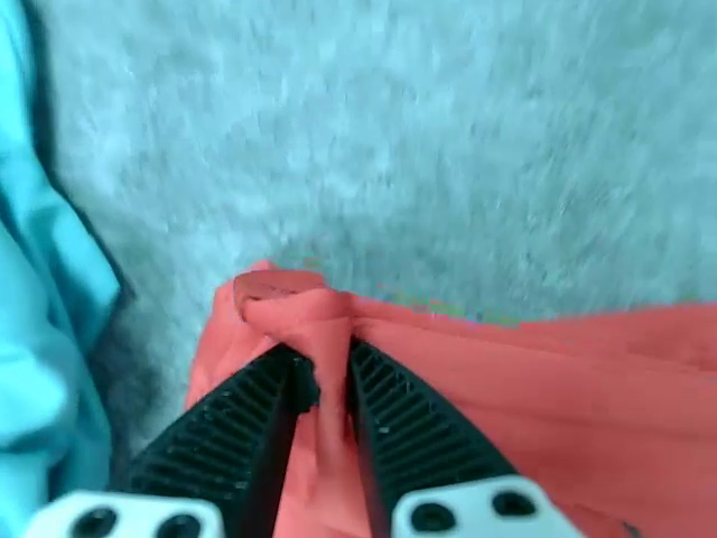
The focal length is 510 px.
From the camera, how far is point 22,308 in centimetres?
11.4

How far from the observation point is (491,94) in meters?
0.14

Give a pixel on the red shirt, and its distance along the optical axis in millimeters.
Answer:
(505, 380), 130 millimeters

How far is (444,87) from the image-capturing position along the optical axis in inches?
5.67

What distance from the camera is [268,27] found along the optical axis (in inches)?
5.64

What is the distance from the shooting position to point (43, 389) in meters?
0.12

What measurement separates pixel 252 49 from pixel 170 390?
101 millimetres

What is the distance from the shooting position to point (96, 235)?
0.481 ft

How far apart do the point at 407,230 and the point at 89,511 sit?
0.336 ft

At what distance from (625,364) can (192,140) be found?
0.13 metres

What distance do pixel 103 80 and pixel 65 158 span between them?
25 mm

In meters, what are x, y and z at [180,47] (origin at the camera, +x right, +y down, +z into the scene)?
(-0.046, -0.061, 0.144)

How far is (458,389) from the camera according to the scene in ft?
0.43

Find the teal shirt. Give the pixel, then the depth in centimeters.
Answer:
(46,315), 12.2 centimeters

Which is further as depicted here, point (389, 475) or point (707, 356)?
point (707, 356)

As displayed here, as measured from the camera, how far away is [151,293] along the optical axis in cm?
14.8

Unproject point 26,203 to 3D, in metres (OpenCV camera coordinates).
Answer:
(-0.083, -0.016, 0.134)

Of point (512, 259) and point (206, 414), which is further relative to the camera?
point (512, 259)

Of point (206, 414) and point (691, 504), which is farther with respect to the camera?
point (691, 504)
